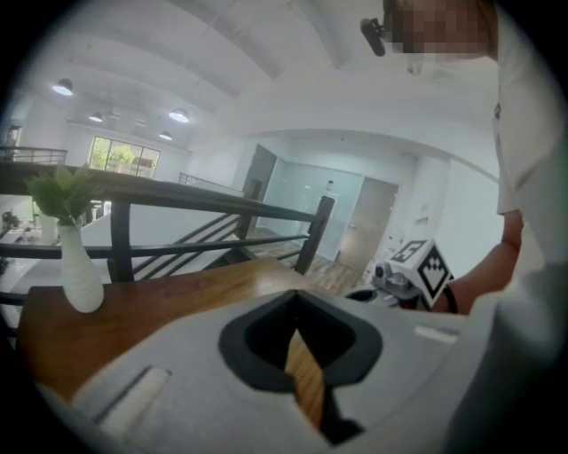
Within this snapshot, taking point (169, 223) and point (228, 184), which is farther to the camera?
point (228, 184)

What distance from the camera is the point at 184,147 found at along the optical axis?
4822 millimetres

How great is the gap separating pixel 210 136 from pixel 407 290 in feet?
16.801

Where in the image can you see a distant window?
[122, 156]

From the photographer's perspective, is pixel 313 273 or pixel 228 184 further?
pixel 228 184

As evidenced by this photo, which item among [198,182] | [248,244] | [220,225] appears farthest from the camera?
[220,225]

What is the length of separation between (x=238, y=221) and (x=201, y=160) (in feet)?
12.145

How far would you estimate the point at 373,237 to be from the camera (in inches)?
121.85

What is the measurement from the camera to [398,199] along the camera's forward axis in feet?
8.900

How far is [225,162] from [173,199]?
11.626 feet

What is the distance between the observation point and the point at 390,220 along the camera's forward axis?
2.836 m

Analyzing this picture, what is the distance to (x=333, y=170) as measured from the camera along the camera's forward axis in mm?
3570

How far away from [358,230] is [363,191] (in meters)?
1.063

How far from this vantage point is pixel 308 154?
3866 mm

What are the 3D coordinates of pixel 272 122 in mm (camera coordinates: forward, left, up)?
(2069, 314, 1849)

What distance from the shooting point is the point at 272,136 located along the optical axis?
227.0 cm

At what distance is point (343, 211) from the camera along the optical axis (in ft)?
11.357

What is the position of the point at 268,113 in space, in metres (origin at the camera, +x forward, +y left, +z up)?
(2.130, 0.403, 2.141)
